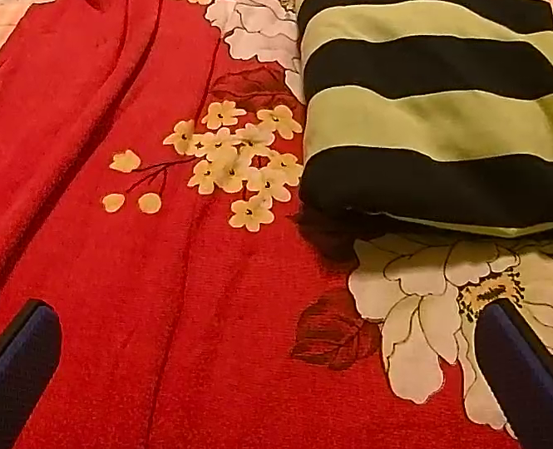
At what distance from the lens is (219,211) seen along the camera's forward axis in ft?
0.91

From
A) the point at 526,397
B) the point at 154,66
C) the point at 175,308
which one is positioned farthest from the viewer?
the point at 154,66

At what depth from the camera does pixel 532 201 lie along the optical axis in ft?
0.86

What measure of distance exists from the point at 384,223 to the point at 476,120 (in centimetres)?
7.9

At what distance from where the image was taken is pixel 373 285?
0.860 ft

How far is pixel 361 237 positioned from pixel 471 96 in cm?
10.3

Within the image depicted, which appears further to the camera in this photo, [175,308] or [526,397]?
[175,308]

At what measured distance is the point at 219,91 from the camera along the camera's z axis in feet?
1.10

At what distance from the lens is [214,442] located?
21.0 centimetres

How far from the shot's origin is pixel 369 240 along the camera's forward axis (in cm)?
27.8

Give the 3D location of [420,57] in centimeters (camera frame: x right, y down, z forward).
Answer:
(8.6, -9.8, 28.5)

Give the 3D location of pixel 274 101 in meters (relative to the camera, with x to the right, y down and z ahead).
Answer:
(-0.002, -0.083, 0.336)

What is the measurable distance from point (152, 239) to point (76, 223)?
0.140 ft

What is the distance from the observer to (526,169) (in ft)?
0.86

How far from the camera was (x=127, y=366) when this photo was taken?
0.723 feet

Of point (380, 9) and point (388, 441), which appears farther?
point (380, 9)

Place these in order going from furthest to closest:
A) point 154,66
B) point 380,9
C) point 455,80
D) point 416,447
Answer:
point 154,66 → point 380,9 → point 455,80 → point 416,447

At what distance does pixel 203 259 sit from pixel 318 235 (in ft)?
0.21

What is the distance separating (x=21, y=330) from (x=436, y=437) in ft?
0.63

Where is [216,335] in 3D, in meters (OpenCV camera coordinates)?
(-0.028, 0.053, 0.238)

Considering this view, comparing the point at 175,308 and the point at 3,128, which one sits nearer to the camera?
the point at 175,308

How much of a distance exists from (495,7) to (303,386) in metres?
0.29

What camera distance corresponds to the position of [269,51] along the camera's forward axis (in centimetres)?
36.6
